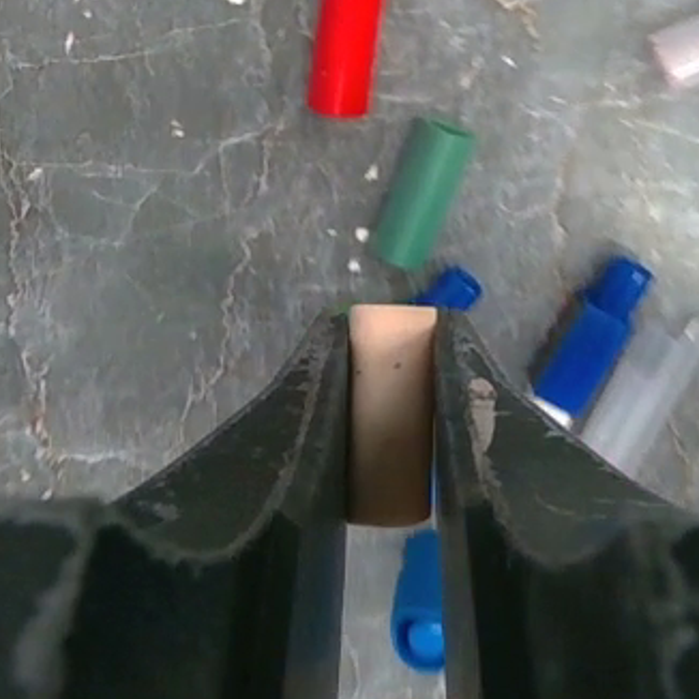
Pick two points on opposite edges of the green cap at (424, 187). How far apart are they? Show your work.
Real span ≈ 3.1 cm
Edge pixels: (396, 264), (448, 123)
Span in the image = √((448 - 396)² + (264 - 123)²) = 150 px
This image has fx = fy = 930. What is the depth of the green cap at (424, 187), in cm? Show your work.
Depth = focal length · real span / span in the image = 930 · 3.1 / 150 = 19.2 cm
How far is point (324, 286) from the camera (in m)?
0.204
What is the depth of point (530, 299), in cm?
20.1
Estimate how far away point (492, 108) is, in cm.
19.2
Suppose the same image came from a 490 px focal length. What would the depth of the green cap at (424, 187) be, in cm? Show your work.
Depth = focal length · real span / span in the image = 490 · 3.1 / 150 = 10.1 cm
